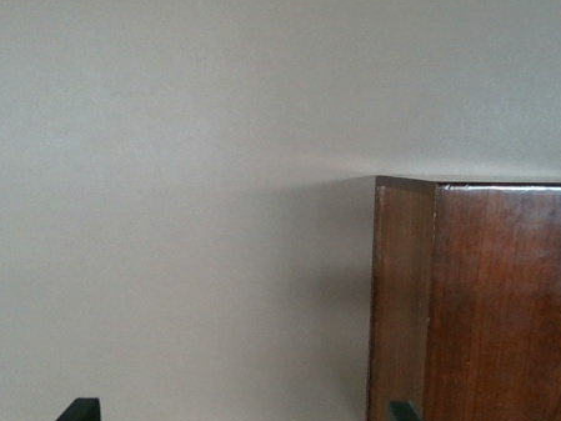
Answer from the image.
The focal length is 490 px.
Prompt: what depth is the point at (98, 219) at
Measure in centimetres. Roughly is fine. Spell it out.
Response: sixty centimetres

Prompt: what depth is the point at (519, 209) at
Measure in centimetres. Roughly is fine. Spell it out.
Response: thirty-nine centimetres

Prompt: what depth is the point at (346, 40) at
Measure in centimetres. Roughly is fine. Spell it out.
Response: fifty-nine centimetres

